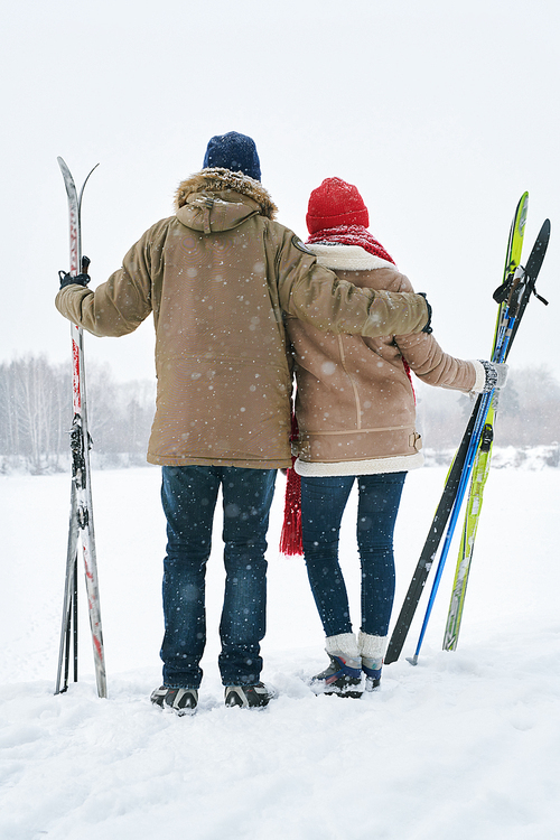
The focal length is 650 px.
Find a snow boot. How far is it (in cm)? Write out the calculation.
Pixel: (341, 668)
Edges: (336, 694), (347, 633)
Size in pixels = sqrt((347 - 336)**2 + (694 - 633)**2) = 62 px
Actual size ~ 19.5 cm
Distance from the camera = focal length * actual size / size in pixels = 650 * 19.5 / 62 = 204.4 cm
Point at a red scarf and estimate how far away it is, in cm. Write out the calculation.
Pixel: (352, 240)
Edges: (311, 233), (392, 258)
Size in pixels = sqrt((392 - 311)**2 + (258 - 233)**2) = 85 px
Actual size ~ 27.0 cm
Distance from the camera = focal length * actual size / size in pixels = 650 * 27.0 / 85 = 206.5 cm
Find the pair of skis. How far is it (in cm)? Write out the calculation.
Pixel: (77, 485)
Edges: (59, 158), (100, 696)
Size in pixels = sqrt((100 - 59)**2 + (696 - 158)**2) = 540 px
Actual size ~ 176.8 cm
Distance from the camera = focal length * actual size / size in pixels = 650 * 176.8 / 540 = 212.8 cm
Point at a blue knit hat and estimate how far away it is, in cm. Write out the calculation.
Pixel: (233, 155)
Edges: (207, 146), (260, 164)
Size in pixels = sqrt((260 - 207)**2 + (164 - 146)**2) = 56 px
Actual size ~ 16.9 cm
Distance from the camera = focal length * actual size / size in pixels = 650 * 16.9 / 56 = 196.2 cm
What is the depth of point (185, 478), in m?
1.861
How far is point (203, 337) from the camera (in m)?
1.853
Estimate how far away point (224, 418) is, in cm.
183.4
